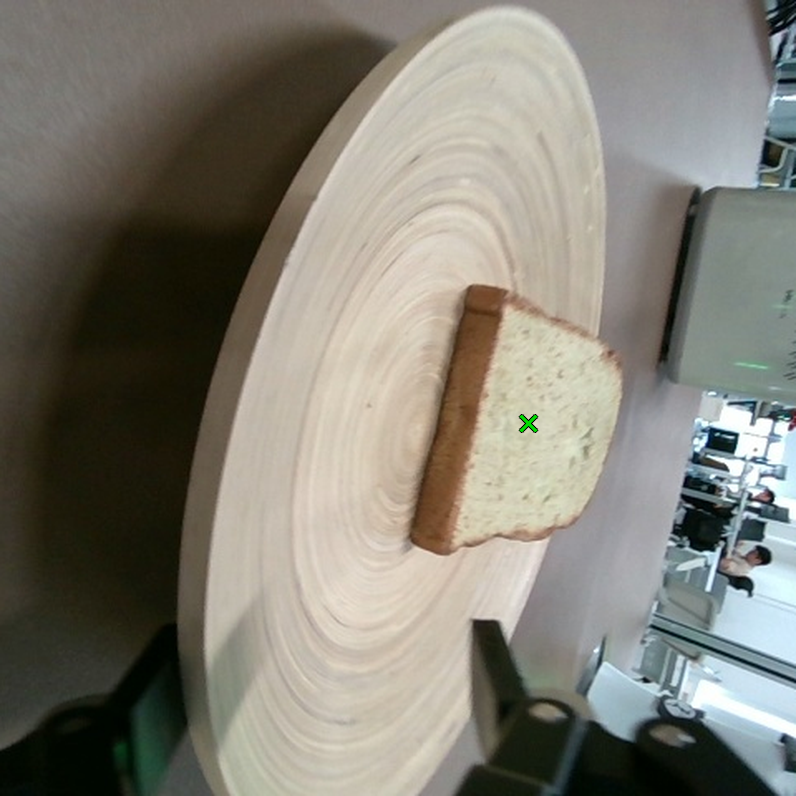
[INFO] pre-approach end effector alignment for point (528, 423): 3.3 inches to the right, then 1.6 inches up
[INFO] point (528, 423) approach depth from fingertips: 5.8 inches
